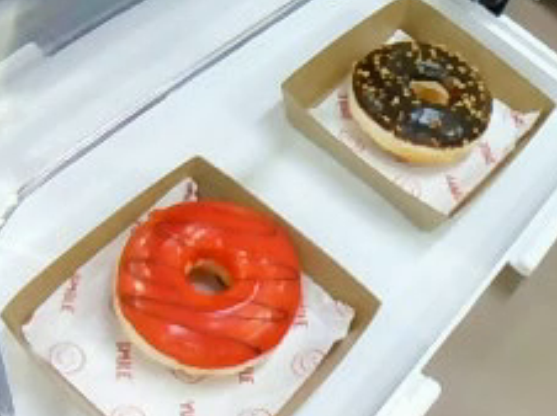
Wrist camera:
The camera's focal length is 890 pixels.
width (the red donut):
3.6 inches
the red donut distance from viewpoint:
17.4 inches
